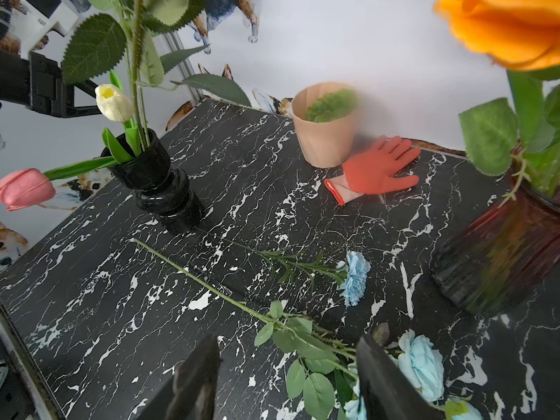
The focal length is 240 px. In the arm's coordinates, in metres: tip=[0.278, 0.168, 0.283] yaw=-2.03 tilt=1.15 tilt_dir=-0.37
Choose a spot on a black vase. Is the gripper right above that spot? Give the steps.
Black vase: at (159, 184)
Where the gripper would land: (323, 391)
Error right in the image ~ -0.254 m
Error up in the image ~ 0.266 m
Image right, in the arm's axes = (cos(yaw), sin(yaw)) = (cos(-2.03), sin(-2.03)) = (-0.443, -0.896)
Image up, in the arm's axes = (-sin(yaw), cos(yaw)) = (0.896, -0.443)
Move = error right * image right + error up * image up = -0.254 * (-0.443, -0.896) + 0.266 * (0.896, -0.443) = (0.351, 0.110) m
Target = tip + move = (0.278, 0.168) + (0.351, 0.110) = (0.629, 0.278) m
Length of the move = sqrt(0.351**2 + 0.110**2) = 0.368 m
Lined up (within 0.02 m)? 0.368 >= 0.02, so no
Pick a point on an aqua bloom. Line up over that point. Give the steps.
Aqua bloom: at (352, 289)
Where the gripper would land: (323, 391)
Error right in the image ~ 0.049 m
Error up in the image ~ 0.108 m
Image right, in the arm's axes = (cos(yaw), sin(yaw)) = (cos(-2.03), sin(-2.03)) = (-0.443, -0.896)
Image up, in the arm's axes = (-sin(yaw), cos(yaw)) = (0.896, -0.443)
Move = error right * image right + error up * image up = 0.049 * (-0.443, -0.896) + 0.108 * (0.896, -0.443) = (0.075, -0.092) m
Target = tip + move = (0.278, 0.168) + (0.075, -0.092) = (0.353, 0.076) m
Length of the move = sqrt(0.075**2 + (-0.092)**2) = 0.119 m
Already lined up (within 0.02 m)? 0.119 >= 0.02, so no
